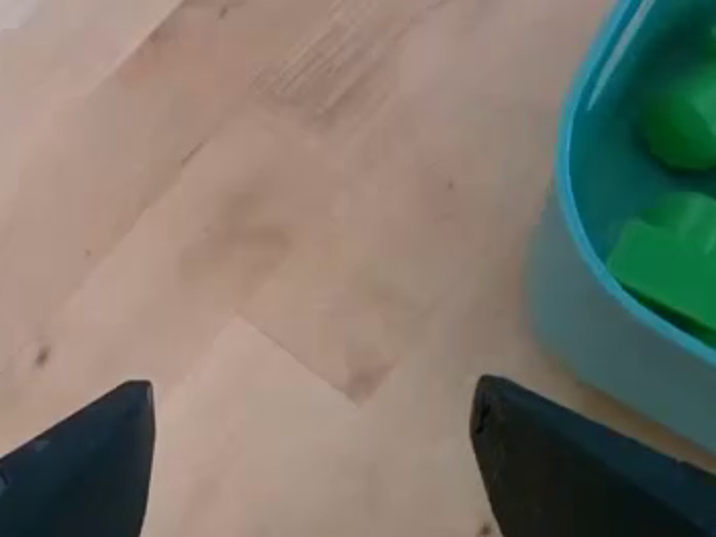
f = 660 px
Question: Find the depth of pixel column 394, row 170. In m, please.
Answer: It's roughly 0.216 metres from the lens.

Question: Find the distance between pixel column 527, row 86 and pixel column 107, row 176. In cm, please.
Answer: My estimate is 14.1 centimetres.

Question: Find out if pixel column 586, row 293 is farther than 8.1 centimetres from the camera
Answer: Yes.

